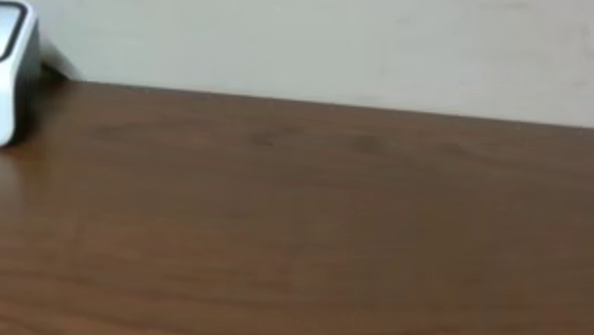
Query: Based on this photo, what's the distance between the spot at <585, 107> and the spot at <122, 66>?
Options: 14.0cm | 78.6cm | 44.2cm | 24.8cm
Result: 44.2cm
Query: If I'm looking through this camera, how far away is the spot at <339, 115>?
Options: 89.1cm | 132.7cm | 59.8cm
Result: 59.8cm
Query: How far do you reckon the spot at <391, 49> is from the spot at <140, 88>?
Options: 16.8cm | 34.4cm | 49.2cm | 24.0cm
Result: 24.0cm
